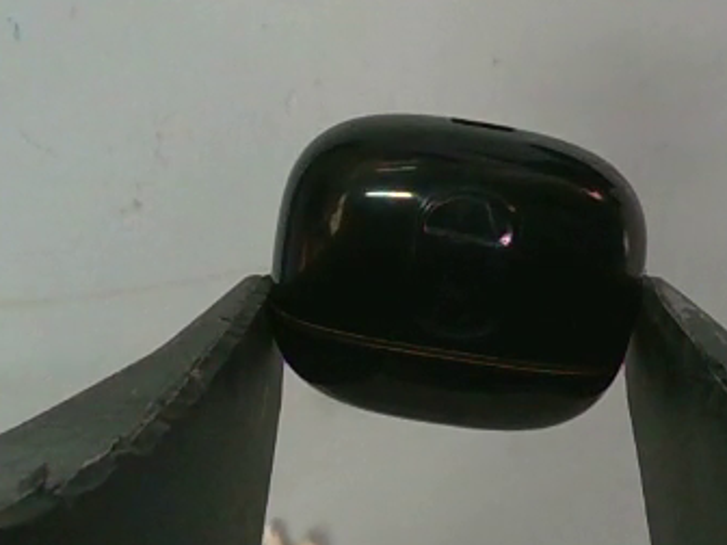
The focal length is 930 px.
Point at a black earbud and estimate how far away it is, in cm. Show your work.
Pixel: (461, 228)
Edges: (278, 244), (637, 299)
Size in pixels = √((637 - 278)² + (299 - 244)²) = 363 px
Actual size ≈ 5.1 cm
Distance = focal length × actual size / size in pixels = 930 × 5.1 / 363 = 13.1 cm
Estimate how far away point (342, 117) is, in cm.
36.8
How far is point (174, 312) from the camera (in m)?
0.34
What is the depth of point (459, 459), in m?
0.44
